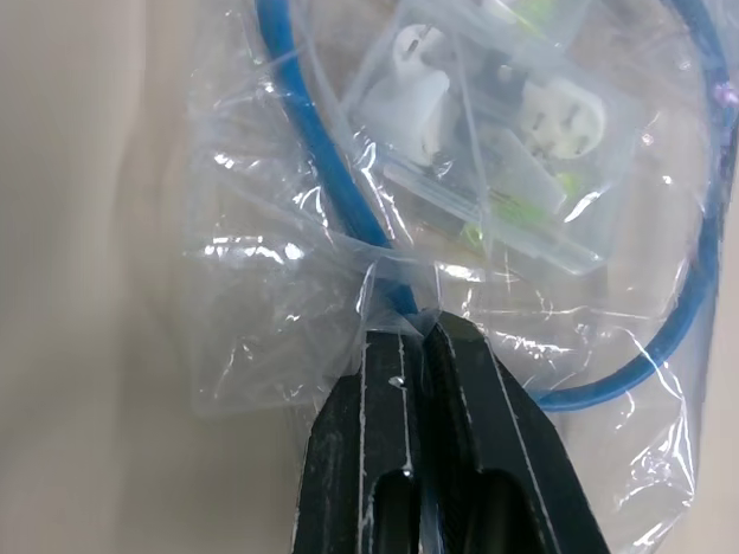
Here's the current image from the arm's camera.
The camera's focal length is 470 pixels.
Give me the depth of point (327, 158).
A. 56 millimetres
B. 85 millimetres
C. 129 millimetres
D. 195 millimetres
B
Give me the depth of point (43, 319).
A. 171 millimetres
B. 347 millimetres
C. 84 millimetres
C
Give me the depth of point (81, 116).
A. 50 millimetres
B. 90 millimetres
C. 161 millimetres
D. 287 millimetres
B
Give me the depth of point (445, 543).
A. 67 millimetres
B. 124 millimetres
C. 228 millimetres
A
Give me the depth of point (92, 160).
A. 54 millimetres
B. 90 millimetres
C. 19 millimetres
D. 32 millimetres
B
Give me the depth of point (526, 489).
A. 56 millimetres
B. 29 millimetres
A
